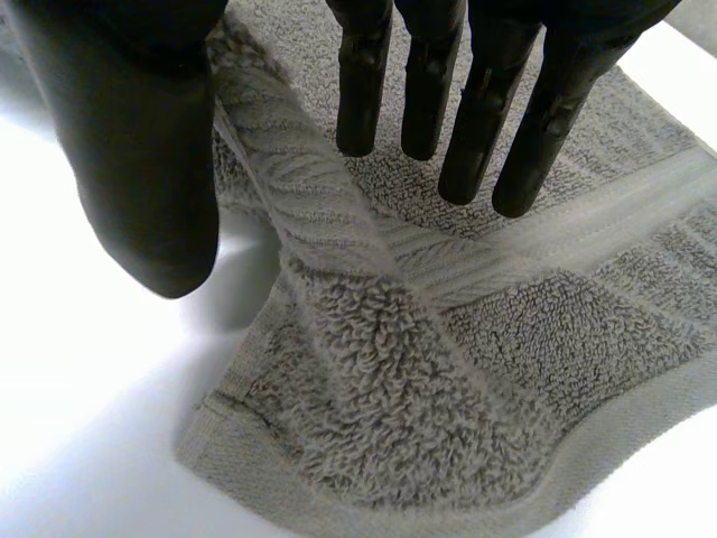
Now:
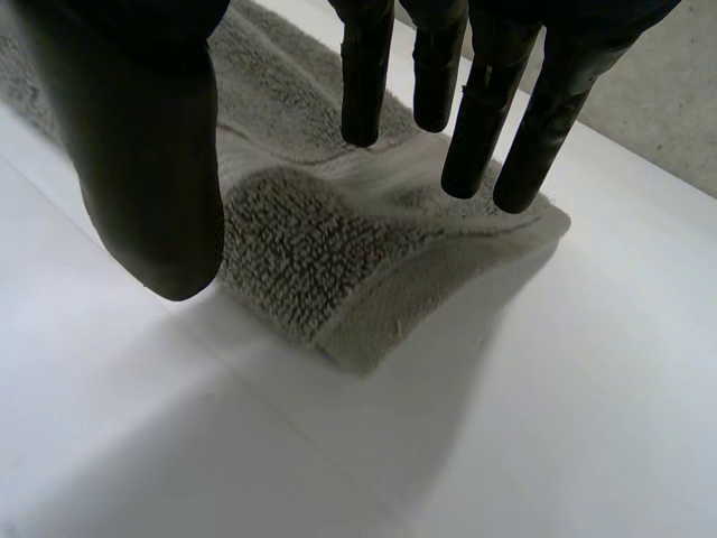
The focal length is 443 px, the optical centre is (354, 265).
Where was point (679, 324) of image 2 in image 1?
out of view
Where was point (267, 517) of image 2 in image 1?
out of view
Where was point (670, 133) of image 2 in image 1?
out of view
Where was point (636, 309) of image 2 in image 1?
out of view
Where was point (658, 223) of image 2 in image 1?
out of view
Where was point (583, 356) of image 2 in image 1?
out of view
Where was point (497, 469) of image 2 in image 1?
out of view
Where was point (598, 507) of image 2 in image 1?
out of view
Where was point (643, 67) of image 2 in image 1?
out of view
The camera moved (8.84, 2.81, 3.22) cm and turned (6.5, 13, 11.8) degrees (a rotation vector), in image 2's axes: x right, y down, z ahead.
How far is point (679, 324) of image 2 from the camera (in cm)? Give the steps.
Same point in image 1: out of view, so can't triangulate
Depth by eye ~ 23.5 cm
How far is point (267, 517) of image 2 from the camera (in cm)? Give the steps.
Same point in image 1: out of view, so can't triangulate
Depth by eye ~ 10.1 cm
